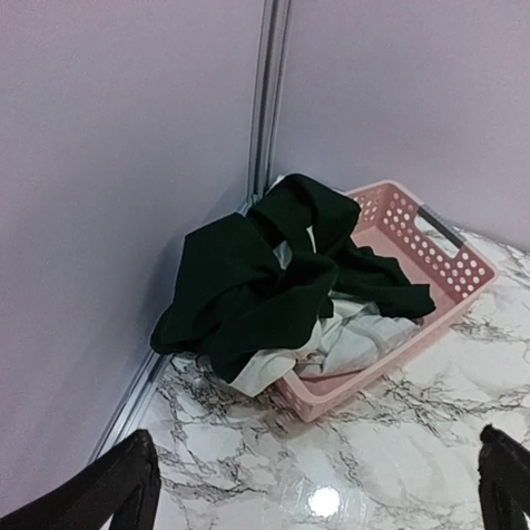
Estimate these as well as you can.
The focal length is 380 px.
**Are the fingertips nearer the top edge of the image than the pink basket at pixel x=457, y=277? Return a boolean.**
false

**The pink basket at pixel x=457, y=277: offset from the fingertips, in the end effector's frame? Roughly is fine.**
right 0.19 m, down 0.14 m, forward 0.37 m

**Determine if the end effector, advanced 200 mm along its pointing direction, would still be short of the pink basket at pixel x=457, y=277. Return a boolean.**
true

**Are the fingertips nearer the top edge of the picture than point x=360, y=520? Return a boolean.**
true

